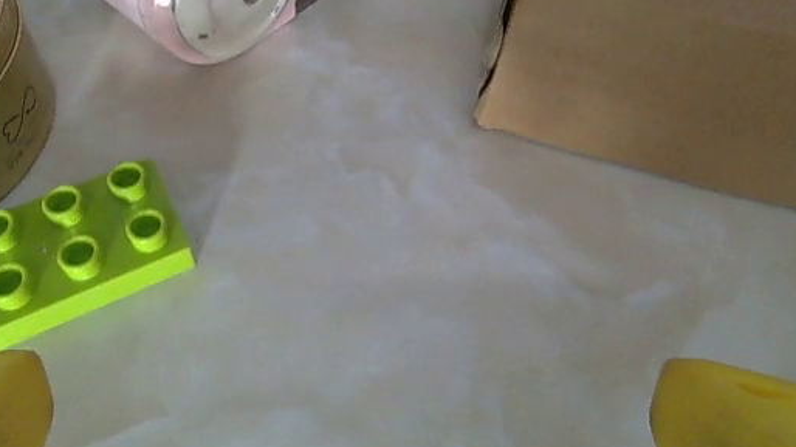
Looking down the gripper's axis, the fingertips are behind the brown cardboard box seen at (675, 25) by 3.0 inches.
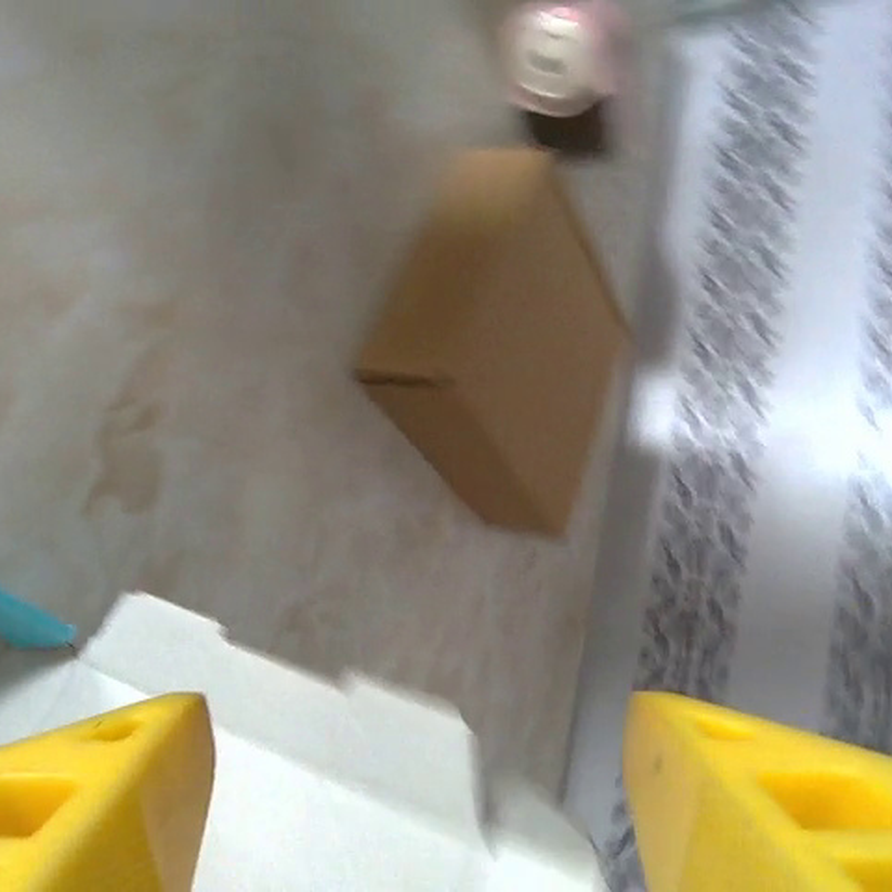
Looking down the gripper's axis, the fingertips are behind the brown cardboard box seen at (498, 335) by 10.6 inches.
